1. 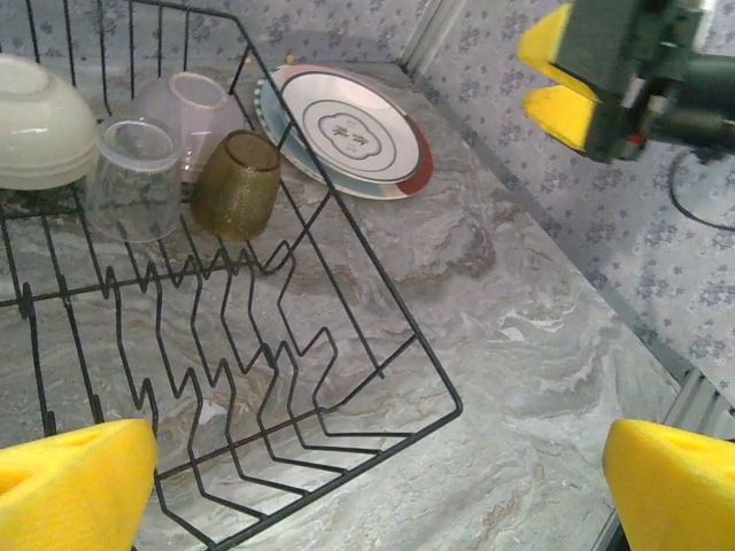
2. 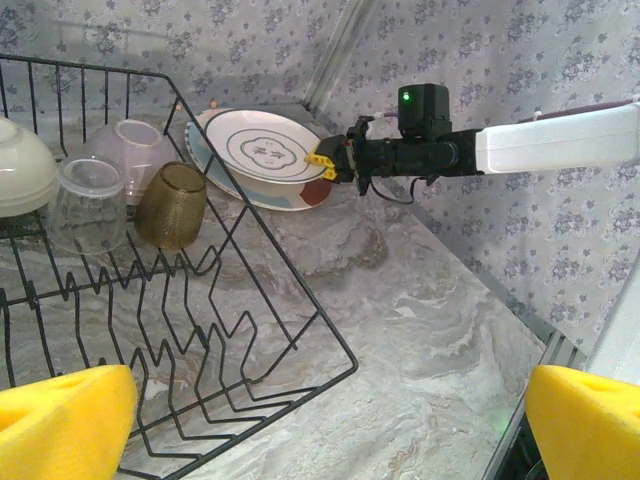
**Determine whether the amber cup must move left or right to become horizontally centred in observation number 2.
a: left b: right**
b

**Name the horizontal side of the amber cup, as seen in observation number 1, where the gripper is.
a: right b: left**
a

